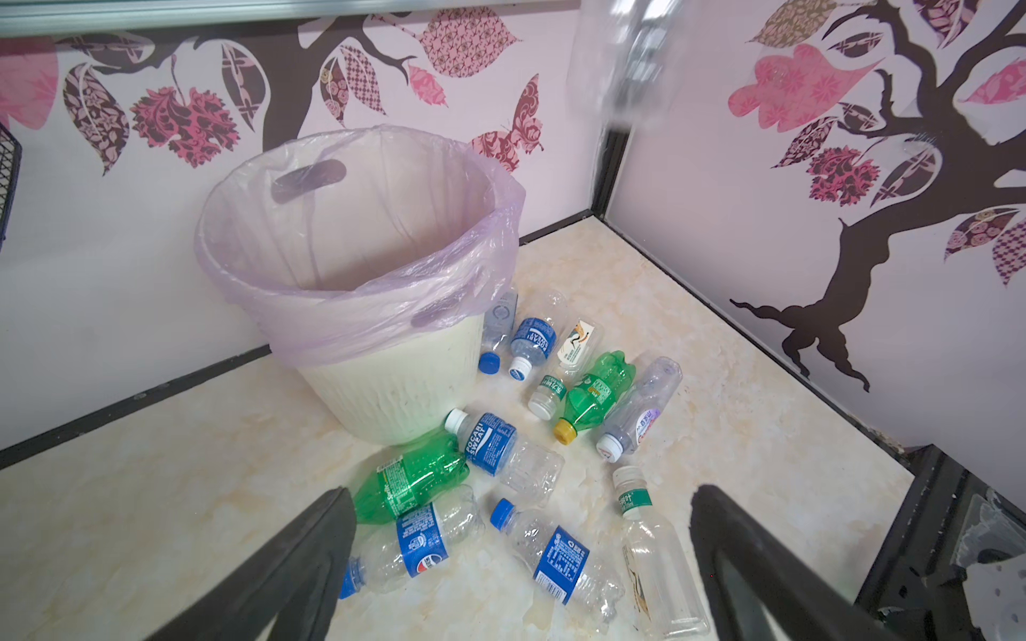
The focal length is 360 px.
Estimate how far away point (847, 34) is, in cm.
47.7
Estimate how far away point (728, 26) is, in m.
0.581
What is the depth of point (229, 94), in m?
0.396
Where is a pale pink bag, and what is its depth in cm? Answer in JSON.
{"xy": [361, 222], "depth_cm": 48.6}
